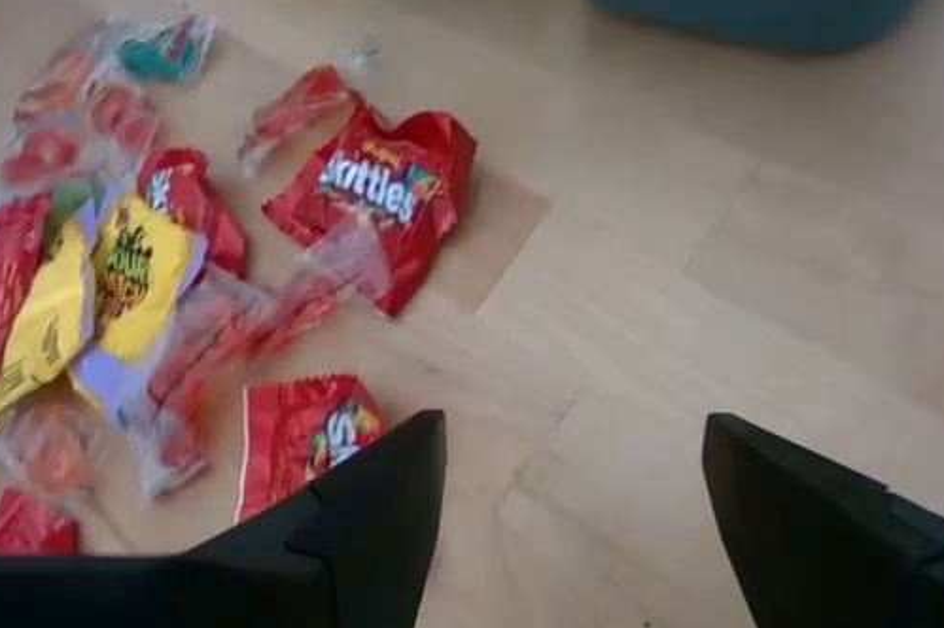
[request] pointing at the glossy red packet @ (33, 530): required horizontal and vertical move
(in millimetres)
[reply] 191 mm left / 95 mm down
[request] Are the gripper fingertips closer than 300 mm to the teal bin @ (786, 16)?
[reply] yes
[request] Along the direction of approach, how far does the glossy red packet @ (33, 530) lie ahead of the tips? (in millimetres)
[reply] 88 mm
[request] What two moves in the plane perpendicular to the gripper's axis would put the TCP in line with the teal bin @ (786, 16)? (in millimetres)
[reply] 70 mm right / 79 mm up
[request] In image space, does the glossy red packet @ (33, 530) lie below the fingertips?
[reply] yes
